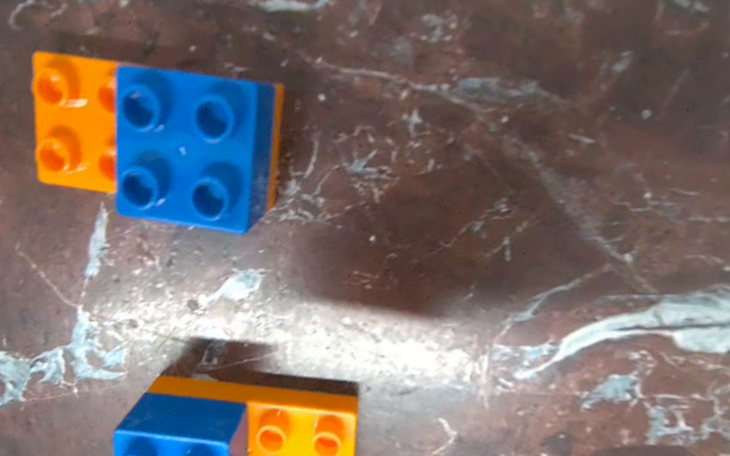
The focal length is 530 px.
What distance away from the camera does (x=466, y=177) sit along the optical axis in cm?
14.6

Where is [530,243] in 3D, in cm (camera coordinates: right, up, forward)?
(4.5, -0.4, 14.9)

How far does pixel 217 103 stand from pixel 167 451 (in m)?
0.087

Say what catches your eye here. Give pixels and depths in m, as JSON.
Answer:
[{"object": "blue brick", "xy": [175, 455], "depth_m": 0.138}]

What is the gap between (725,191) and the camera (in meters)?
0.144

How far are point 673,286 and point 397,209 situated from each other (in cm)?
7.7

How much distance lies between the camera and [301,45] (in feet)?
0.463

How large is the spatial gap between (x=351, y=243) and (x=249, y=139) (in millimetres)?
46

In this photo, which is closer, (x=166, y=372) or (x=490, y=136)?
(x=490, y=136)

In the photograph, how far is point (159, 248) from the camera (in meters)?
0.155

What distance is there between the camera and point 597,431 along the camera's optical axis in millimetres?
160

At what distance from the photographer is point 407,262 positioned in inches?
6.00

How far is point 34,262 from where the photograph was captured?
158 millimetres

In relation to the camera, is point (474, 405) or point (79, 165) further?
point (474, 405)

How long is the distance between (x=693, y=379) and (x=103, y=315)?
0.175 metres

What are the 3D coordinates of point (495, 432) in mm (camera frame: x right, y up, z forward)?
(39, -58, 162)

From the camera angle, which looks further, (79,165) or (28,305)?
(28,305)

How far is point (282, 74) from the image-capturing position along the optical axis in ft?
0.469
